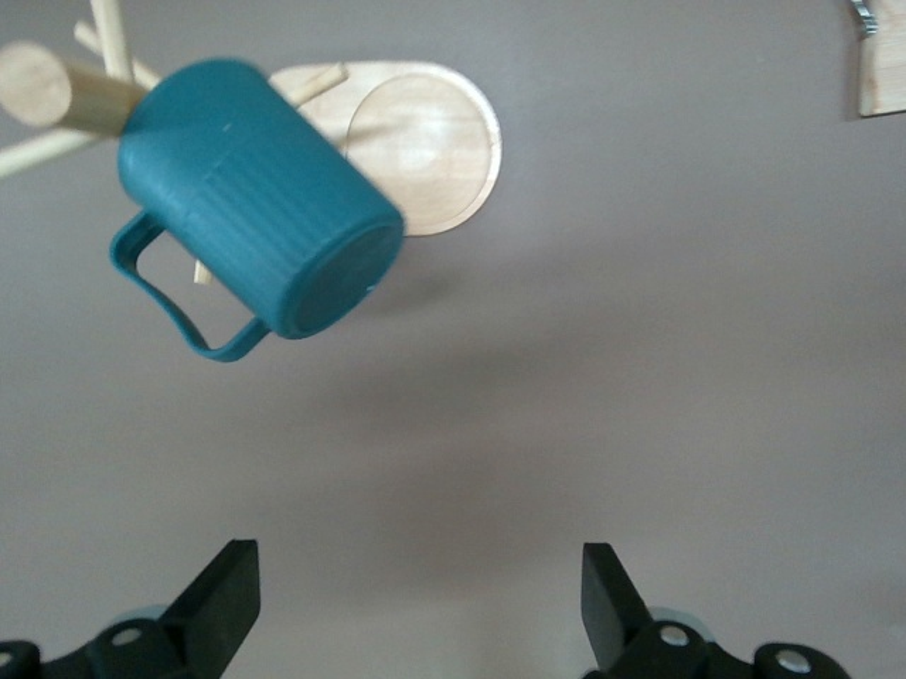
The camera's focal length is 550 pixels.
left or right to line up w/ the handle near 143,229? From what I can see, left.
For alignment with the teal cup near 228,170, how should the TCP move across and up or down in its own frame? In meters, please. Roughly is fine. Move 0.08 m left and 0.13 m up.
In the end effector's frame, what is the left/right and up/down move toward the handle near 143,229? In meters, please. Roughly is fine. Shift 0.13 m left and 0.11 m up.
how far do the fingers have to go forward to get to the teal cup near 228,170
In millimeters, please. Still 57 mm.
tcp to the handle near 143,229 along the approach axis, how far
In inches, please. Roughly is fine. About 3 in, forward only.
